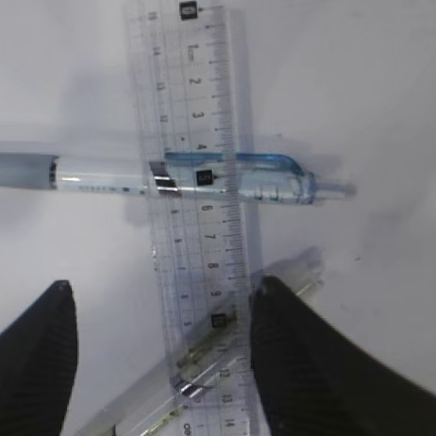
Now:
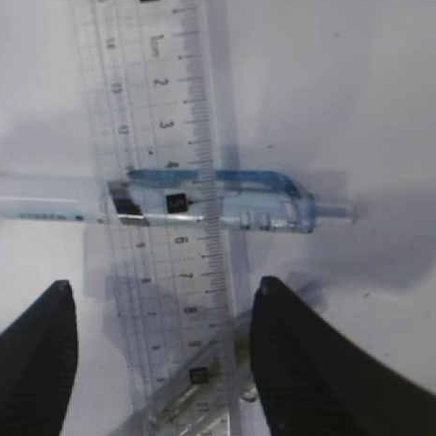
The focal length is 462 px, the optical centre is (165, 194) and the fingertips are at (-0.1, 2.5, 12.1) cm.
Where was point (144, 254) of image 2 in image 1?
[177, 219]
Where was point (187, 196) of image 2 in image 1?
[212, 172]
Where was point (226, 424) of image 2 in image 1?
[241, 364]
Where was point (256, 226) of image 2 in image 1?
[267, 198]
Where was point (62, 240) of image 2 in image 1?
[111, 207]
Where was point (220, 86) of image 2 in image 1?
[240, 83]
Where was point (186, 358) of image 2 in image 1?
[209, 305]
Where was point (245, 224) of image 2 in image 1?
[259, 195]
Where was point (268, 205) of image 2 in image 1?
[277, 180]
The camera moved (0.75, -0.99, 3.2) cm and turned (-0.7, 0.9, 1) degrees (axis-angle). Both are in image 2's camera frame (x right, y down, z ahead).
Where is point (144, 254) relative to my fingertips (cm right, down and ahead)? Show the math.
Match in image 1: (177, 219)
Lens distortion: small
Corrected for the turn = (177, 219) rotated by (0.7, -0.9, -1) degrees = (170, 213)
Disparity in y = 213 − 254 = -41 px
Pixels from centre = 213 − 194 = 19 px
Depth = (focal length × move down − pixels from centre × move ahead) / disparity = (462 × (-0.99) − 19 × 3.2) / (-41) = (-457.38 − 60.8) / (-41) = -518.18 / (-41) = 12.6 cm
Right of the camera = (x − centre x) × depth / focal length = (144 − 165) × 12.6 / 462 = -0.6 cm
Down from the camera = (y − centre y) × depth / focal length = (254 − 194) × 12.6 / 462 = 1.6 cm
Offset = (right, down, depth) − fingertips = (-0.6, 1.6, 12.6) − (-0.1, 2.5, 12.1) = (-0.5, -0.9, 0.5) cm
Would closing now pinch that exact spot? maybe
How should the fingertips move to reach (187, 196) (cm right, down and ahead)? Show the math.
Match in image 1: (212, 172)
Lens distortion: small
Corrected for the turn = (212, 172) rotated by (0.7, -0.9, -1) degrees = (204, 166)
Disparity in y = 166 − 196 = -30 px
Pixels from centre = 166 − 194 = -28 px
Depth = (focal length × move down − pixels from centre × move ahead) / disparity = (462 × (-0.99) − (-28) × 3.2) / (-30) = (-457.38 − (-89.6)) / (-30) = -367.78 / (-30) = 12.3 cm
Right of the camera = (x − centre x) × depth / focal length = (187 − 165) × 12.3 / 462 = 0.6 cm
Down from the camera = (y − centre y) × depth / focal length = (196 − 194) × 12.3 / 462 = 0.1 cm
Offset = (right, down, depth) − fingertips = (0.6, 0.1, 12.3) − (-0.1, 2.5, 12.1) = (0.7, -2.4, 0.2) cm
Would closing now pinch that exact spot? no
